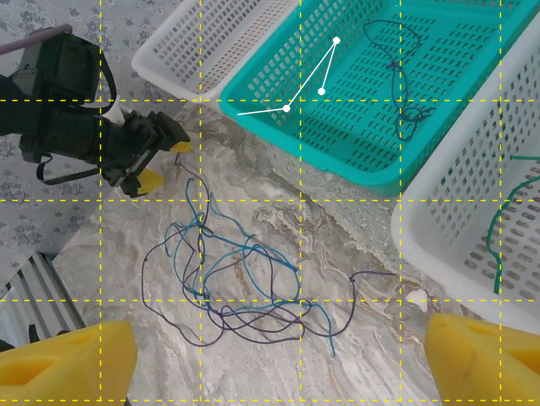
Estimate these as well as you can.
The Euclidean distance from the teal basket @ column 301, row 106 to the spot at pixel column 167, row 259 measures 29.0 centimeters.
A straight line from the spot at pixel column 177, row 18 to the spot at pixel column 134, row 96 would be 16.2 centimeters long.
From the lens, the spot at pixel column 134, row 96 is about 64.8 centimeters away.
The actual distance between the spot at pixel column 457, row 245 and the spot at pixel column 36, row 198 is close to 65.7 centimeters.
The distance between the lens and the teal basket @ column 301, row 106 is 49.5 centimeters.
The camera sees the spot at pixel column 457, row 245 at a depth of 31.7 centimeters.
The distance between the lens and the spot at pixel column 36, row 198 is 60.6 centimeters.
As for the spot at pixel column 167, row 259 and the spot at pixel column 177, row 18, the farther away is the spot at pixel column 177, row 18.
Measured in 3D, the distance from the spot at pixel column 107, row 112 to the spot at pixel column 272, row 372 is 38.4 centimeters.
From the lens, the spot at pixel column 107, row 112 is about 45.9 centimeters away.
